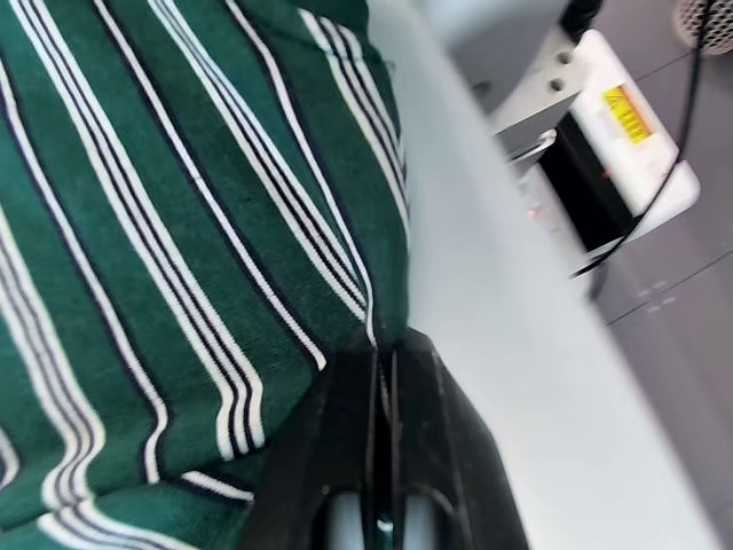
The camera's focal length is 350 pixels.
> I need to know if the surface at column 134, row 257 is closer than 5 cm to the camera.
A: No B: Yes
A
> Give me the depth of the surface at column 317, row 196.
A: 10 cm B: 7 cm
A
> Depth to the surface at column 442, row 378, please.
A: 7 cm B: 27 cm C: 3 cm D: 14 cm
A
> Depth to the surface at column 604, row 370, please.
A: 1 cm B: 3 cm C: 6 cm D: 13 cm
D
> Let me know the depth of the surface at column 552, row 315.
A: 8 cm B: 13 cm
B
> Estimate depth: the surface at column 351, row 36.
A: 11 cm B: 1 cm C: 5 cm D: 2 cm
A
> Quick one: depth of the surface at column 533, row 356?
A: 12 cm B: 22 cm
A
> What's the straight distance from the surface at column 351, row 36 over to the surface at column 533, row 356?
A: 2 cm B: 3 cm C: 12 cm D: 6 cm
C
